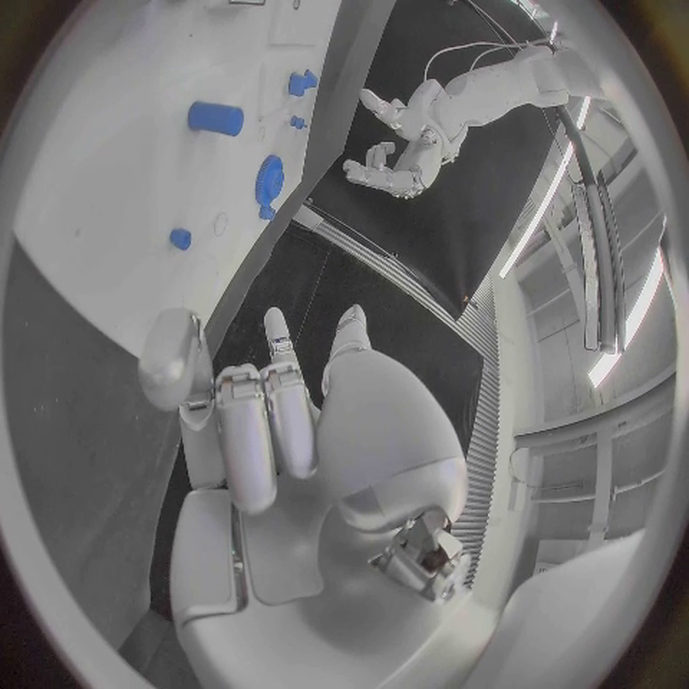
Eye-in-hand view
### What's the distance from my viewpoint to the surface at (435, 238)? Tell me briefly.
It's roughly 92.7 cm from the lens.

### Next: depth of the surface at (454, 263) minus depth of the surface at (237, 188). Tell me briefly.
It's 80.6 cm farther away.

### Range to the surface at (438, 267)? Tell me briefly.
I'd estimate 104.5 cm.

### Give me the range from the camera to the surface at (184, 289). Tell me briefly.
Its depth is about 16.1 cm.

